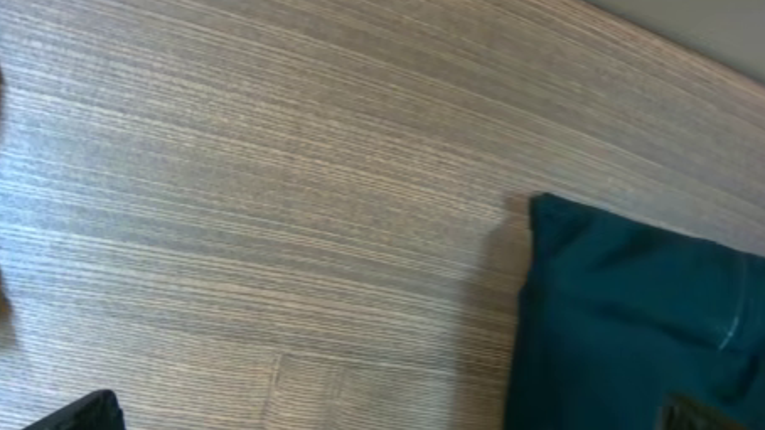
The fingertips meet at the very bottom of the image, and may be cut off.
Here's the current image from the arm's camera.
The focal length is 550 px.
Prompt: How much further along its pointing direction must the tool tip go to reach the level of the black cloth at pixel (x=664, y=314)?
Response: approx. 23.0 cm

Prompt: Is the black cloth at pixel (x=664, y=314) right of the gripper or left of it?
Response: right

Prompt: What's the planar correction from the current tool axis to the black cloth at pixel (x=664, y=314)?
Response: right 18.1 cm, then down 14.1 cm

